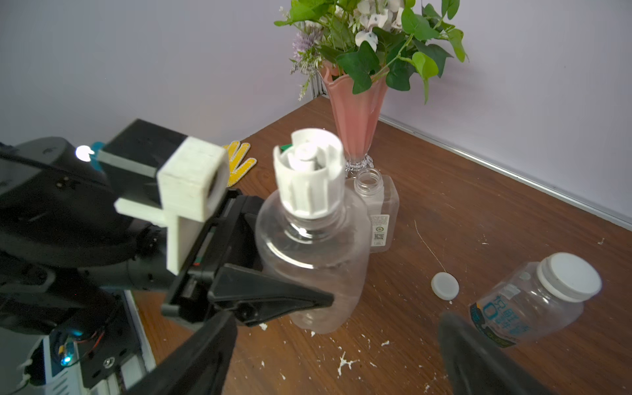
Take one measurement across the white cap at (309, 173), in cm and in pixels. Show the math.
Physical size ≈ 3.0 cm
Edges: (275, 178), (344, 169)
Apparent size = √((344 - 275)² + (178 - 169)²) = 70 px
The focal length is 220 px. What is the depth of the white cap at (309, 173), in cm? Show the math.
Distance from the camera = focal length · physical size / apparent size = 220 · 3.0 / 70 = 9.4 cm
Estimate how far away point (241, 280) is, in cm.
14.3
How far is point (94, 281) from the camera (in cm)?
18.9
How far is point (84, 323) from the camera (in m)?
0.346
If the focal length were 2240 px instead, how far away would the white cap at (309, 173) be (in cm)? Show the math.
Distance from the camera = focal length · physical size / apparent size = 2240 · 3.0 / 70 = 96.0 cm
